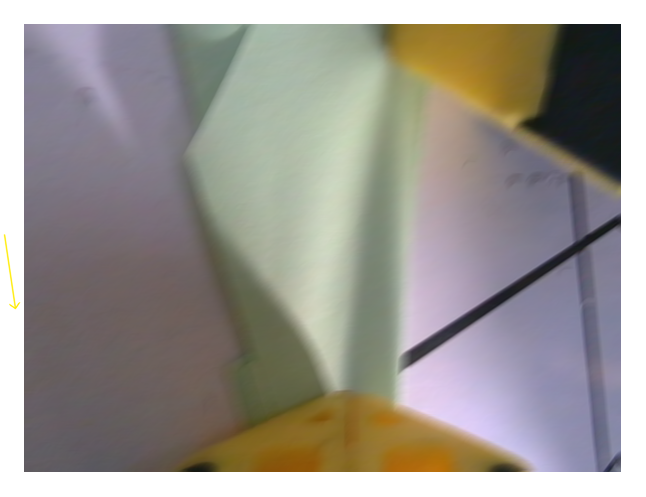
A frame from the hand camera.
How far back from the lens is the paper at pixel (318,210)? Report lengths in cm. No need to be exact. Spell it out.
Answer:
Nine centimetres
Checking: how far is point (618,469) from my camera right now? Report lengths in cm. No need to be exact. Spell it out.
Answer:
Eighteen centimetres
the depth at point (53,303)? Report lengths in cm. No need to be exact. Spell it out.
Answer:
Six centimetres
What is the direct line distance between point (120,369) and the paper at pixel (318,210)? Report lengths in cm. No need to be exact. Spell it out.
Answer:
Four centimetres
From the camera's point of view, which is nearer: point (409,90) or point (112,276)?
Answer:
Point (112,276)
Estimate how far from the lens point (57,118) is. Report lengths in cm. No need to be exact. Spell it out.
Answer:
Six centimetres
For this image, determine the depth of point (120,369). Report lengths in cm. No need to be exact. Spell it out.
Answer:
Seven centimetres
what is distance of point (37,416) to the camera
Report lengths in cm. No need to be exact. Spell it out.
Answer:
Six centimetres
